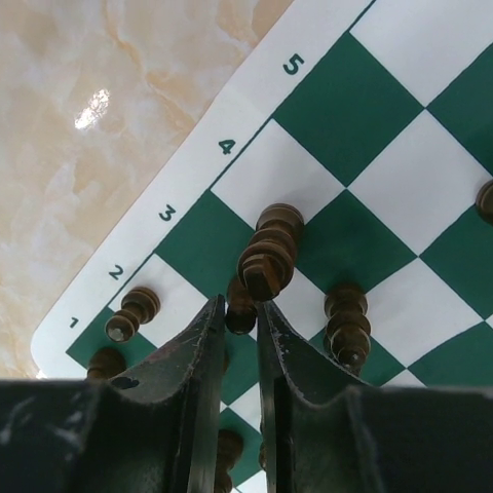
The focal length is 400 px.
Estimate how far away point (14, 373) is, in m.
0.208
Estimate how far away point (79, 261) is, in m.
0.179
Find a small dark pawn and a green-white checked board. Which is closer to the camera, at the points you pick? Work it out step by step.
Small dark pawn: pixel (141, 303), depth ~ 16.8 cm
Green-white checked board: pixel (371, 113), depth ~ 13.8 cm
Depths: 13.8 < 16.8
Closer to the camera: green-white checked board
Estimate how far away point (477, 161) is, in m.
0.138
